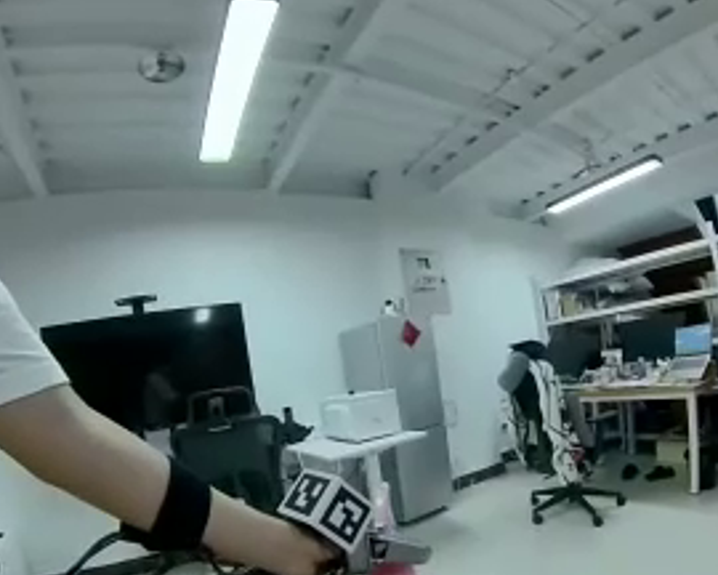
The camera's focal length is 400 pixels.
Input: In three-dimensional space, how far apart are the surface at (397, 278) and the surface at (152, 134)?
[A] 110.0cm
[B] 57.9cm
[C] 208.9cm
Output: [C] 208.9cm
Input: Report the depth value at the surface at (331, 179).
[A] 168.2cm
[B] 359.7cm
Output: [B] 359.7cm
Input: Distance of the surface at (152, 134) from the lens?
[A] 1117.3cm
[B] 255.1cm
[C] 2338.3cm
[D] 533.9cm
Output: [B] 255.1cm
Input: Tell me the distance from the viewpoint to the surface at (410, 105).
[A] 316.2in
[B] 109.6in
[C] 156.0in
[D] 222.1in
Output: [B] 109.6in
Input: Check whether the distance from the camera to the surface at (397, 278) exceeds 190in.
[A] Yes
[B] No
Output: [B] No
